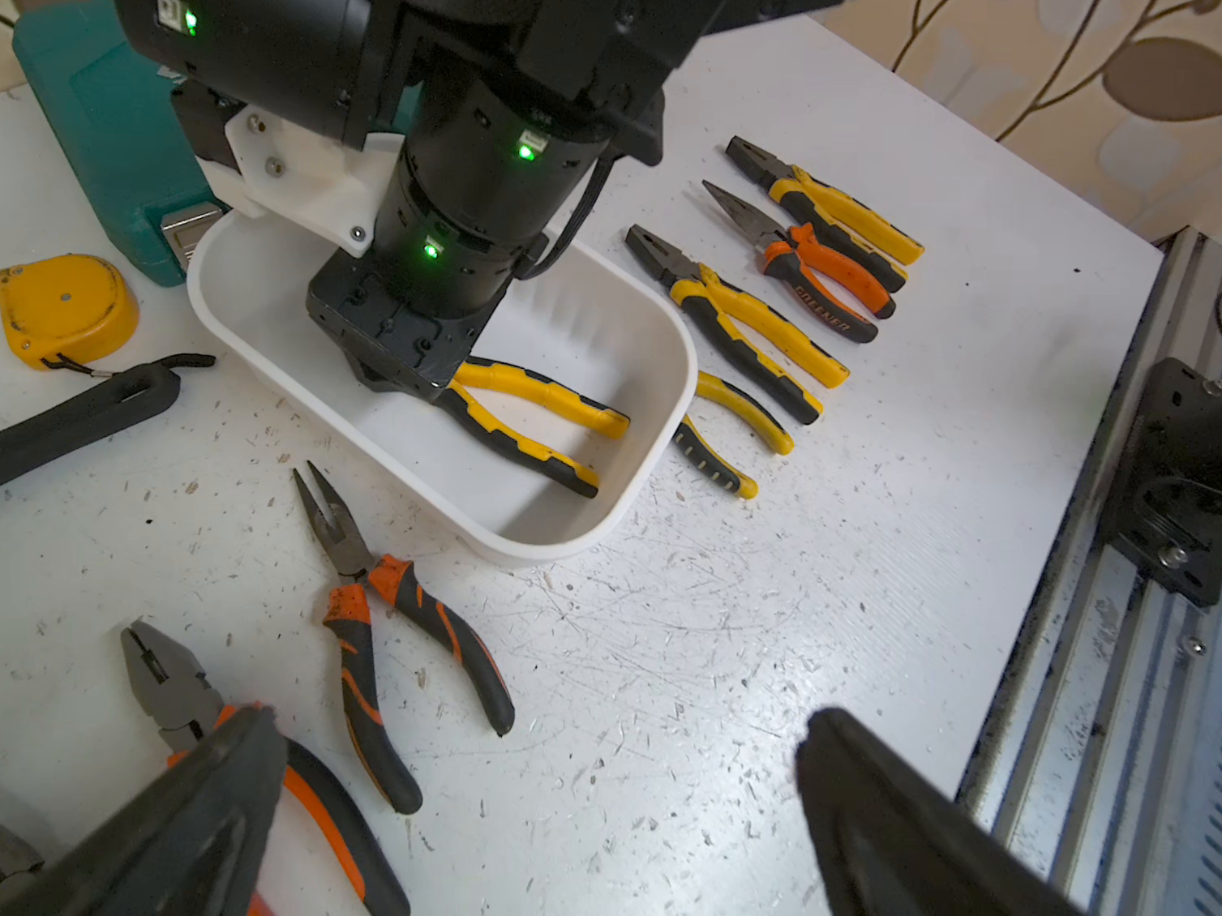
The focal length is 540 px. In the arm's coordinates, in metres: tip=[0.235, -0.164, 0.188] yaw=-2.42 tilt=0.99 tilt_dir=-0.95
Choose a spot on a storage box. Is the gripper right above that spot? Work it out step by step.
Storage box: pixel (577, 314)
Spot straight below the gripper: (489, 746)
Gap right in the image ≈ 0.043 m
Gap up in the image ≈ 0.220 m
Image right, in the arm's axes = (cos(yaw), sin(yaw)) = (cos(-2.42), sin(-2.42)) = (-0.751, -0.661)
Image up, in the arm's axes = (-sin(yaw), cos(yaw)) = (0.661, -0.751)
Move = gap right × image right + gap up × image up = 0.043 × (-0.751, -0.661) + 0.220 × (0.661, -0.751) = (0.113, -0.194) m
Target = tip + move = (0.235, -0.164) + (0.113, -0.194) = (0.348, -0.358) m
Length of the move = √(0.113² + (-0.194)²) = 0.225 m
Lined up (within 0.02 m)? 0.225 ≥ 0.02, so no
